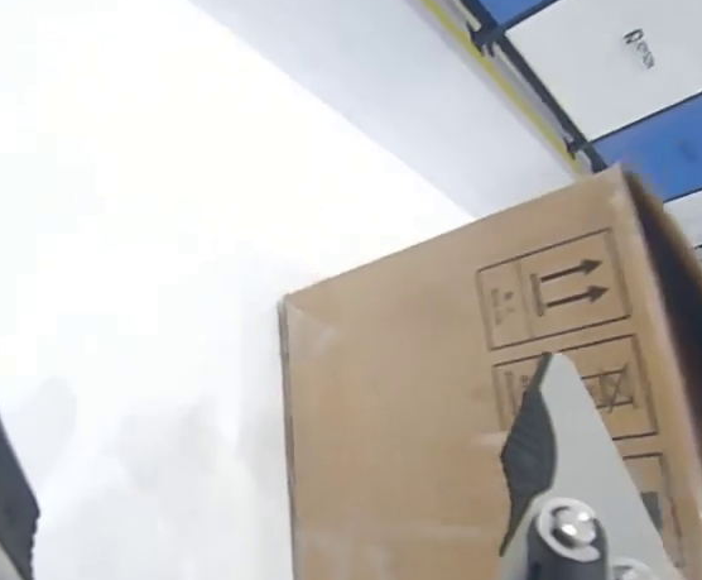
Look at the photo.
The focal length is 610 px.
Operator: Which is closest to the camera between point (130, 292) and point (245, 13)?
Robot: point (130, 292)
Operator: Along the camera's viewing axis, how much farther is point (302, 399) than point (448, 578)? I need it in centimetres. No need to be exact.
Robot: 6 cm
Operator: Please tell me the depth of point (683, 142) as seen from the camera. I need it in centimetres. No need to be exact.
Robot: 408 cm
